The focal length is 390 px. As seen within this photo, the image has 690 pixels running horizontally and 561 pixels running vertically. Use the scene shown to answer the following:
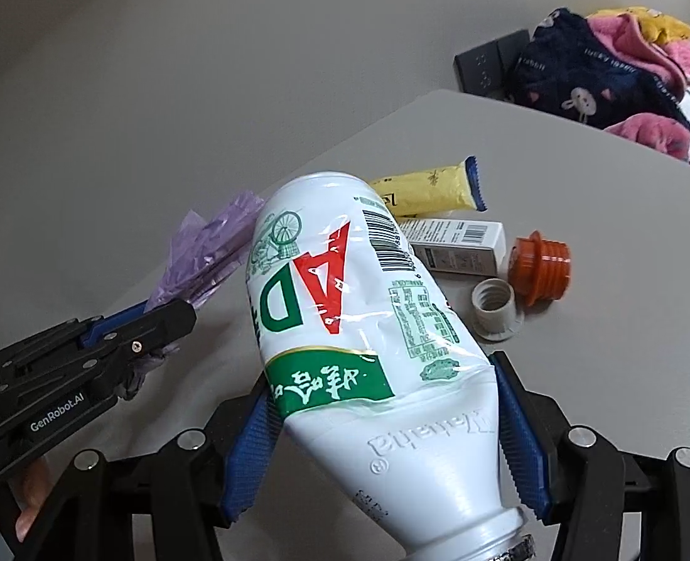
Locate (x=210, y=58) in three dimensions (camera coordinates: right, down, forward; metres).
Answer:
(-0.154, -0.238, 0.353)

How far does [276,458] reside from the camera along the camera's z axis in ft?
0.714

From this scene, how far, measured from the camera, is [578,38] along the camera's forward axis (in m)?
0.399

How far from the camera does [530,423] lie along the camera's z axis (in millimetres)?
79

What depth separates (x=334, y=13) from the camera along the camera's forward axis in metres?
0.382

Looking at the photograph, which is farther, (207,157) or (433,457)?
(207,157)

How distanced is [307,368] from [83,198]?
41.2cm

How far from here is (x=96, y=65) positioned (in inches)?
11.60

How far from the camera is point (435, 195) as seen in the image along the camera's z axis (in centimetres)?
25.8

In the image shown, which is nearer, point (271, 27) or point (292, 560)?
point (292, 560)

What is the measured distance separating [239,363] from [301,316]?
0.201m

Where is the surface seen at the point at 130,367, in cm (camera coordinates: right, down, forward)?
(-9.4, 3.8, 14.7)

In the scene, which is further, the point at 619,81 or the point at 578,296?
the point at 619,81

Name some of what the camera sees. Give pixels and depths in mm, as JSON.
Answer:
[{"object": "white plastic bottle", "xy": [360, 345], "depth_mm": 100}]

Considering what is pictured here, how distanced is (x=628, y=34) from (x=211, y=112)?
0.569 meters

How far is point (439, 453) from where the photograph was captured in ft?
0.256

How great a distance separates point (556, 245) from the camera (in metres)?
0.195

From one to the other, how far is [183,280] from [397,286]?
4.75 inches
